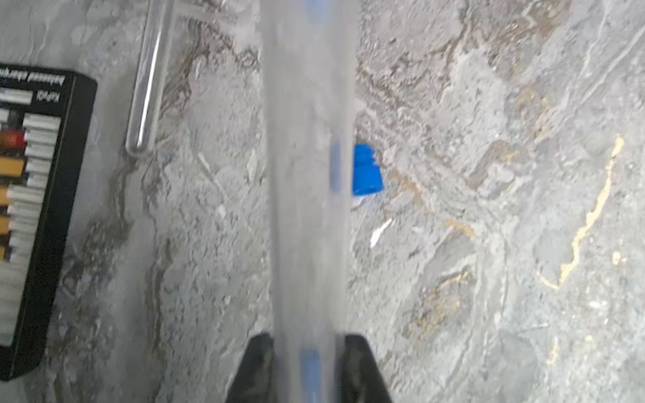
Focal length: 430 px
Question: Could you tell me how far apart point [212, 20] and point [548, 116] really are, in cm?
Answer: 17.2 cm

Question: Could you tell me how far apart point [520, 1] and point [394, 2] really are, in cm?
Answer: 5.9 cm

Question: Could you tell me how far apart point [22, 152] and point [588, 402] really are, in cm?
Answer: 28.1 cm

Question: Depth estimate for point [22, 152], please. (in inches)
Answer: 8.5 in

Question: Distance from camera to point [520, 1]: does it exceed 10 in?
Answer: No

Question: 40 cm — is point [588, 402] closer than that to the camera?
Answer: Yes

